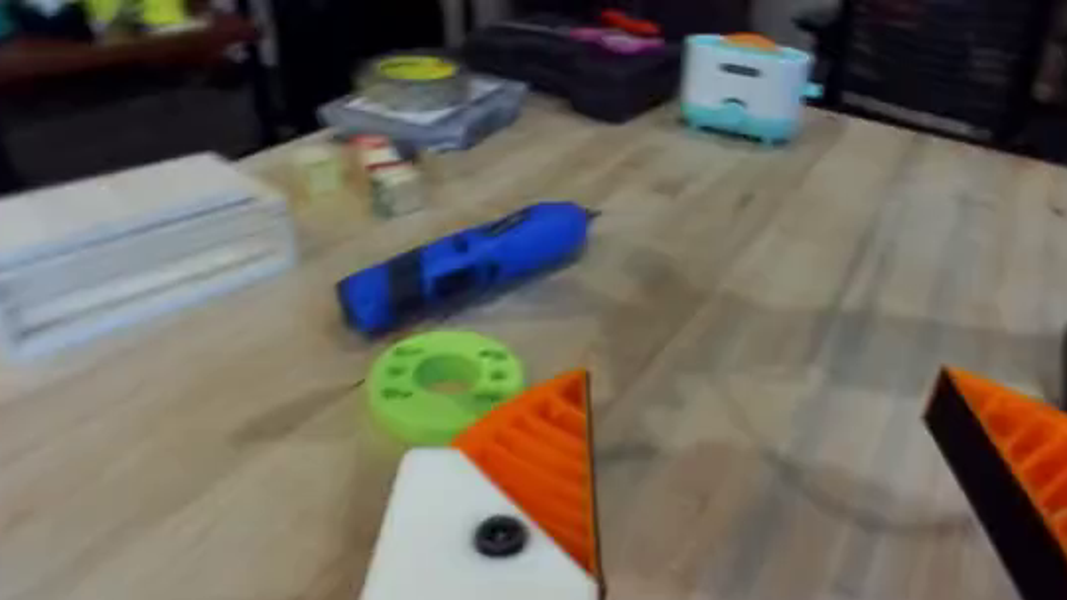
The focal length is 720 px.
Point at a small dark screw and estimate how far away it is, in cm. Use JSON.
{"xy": [503, 531], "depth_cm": 12.1}
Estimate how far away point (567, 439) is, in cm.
15.3
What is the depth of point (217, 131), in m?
2.783
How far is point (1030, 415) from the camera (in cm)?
15.5
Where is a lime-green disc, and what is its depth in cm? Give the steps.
Location: (446, 374)
Edges: (379, 423), (493, 342)
Size in the image = sqrt((493 - 379)^2 + (423 - 342)^2) = 140 px
Actual size: about 8.4 cm
Depth = focal length * actual size / size in the image = 720 * 8.4 / 140 = 43.2 cm
